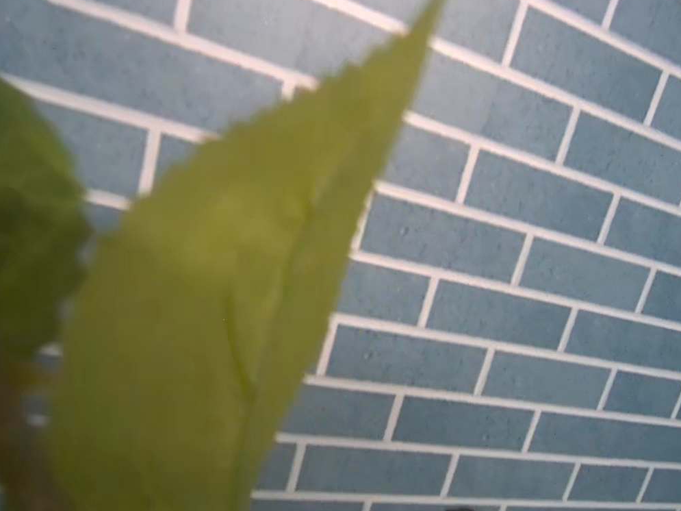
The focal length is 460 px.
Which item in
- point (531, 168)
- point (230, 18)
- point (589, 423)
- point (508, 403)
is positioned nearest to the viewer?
point (230, 18)

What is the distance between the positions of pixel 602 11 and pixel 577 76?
39mm

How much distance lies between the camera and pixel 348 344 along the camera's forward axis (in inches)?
11.77

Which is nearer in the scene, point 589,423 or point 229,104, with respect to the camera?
point 229,104

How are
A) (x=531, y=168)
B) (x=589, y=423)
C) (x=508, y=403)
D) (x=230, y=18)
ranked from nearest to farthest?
(x=230, y=18)
(x=531, y=168)
(x=508, y=403)
(x=589, y=423)

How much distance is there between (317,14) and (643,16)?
220 millimetres

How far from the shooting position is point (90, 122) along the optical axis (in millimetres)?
222

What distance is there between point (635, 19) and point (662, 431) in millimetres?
328

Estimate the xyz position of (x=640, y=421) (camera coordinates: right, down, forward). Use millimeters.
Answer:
(260, 135, 411)

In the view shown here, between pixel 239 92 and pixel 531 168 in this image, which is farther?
pixel 531 168

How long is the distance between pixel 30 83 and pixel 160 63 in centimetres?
5.9

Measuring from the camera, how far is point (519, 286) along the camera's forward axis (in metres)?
0.332

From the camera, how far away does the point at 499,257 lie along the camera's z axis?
32.0 centimetres

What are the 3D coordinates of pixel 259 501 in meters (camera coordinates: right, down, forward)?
(-0.055, 0.153, 0.306)

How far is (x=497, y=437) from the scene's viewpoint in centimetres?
36.1

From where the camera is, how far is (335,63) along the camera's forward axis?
9.96 inches

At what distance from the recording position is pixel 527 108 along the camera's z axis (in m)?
0.297

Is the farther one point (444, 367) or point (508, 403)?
point (508, 403)

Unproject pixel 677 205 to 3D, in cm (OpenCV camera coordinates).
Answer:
(25.5, -3.6, 36.0)

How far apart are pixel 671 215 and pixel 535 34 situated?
181 mm

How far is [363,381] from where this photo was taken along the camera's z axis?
0.309 metres

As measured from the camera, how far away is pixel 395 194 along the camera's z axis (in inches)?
11.14

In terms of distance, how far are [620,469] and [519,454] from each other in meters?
0.119
